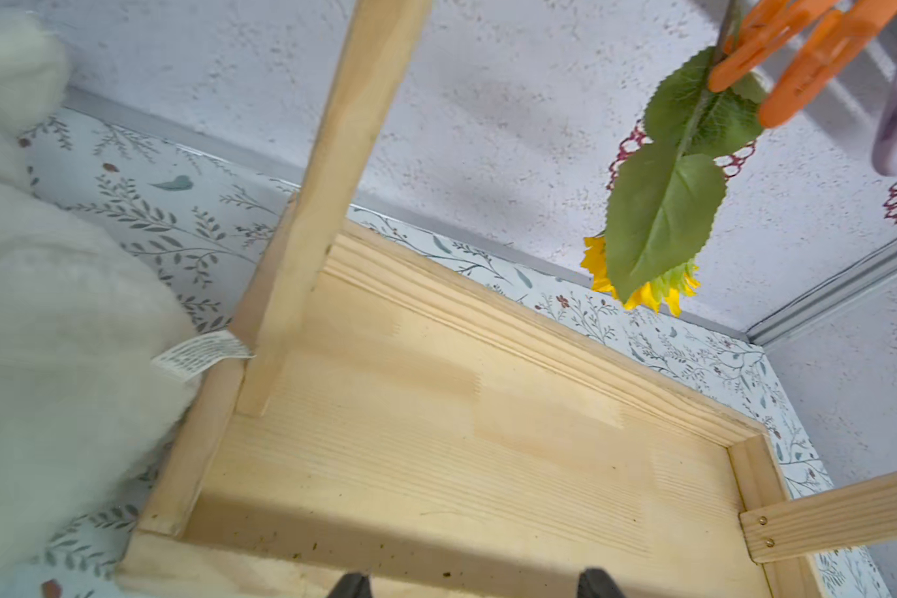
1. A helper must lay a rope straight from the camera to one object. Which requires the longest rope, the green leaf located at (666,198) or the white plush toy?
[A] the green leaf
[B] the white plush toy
A
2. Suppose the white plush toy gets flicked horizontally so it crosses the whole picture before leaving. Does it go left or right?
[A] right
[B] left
A
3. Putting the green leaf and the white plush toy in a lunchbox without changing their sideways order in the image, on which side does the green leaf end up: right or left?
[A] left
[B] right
B
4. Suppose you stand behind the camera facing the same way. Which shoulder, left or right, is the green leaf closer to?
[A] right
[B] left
A
